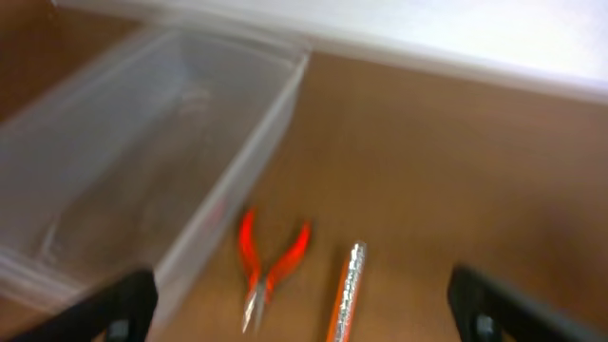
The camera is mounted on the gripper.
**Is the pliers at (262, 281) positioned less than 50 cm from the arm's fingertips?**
Yes.

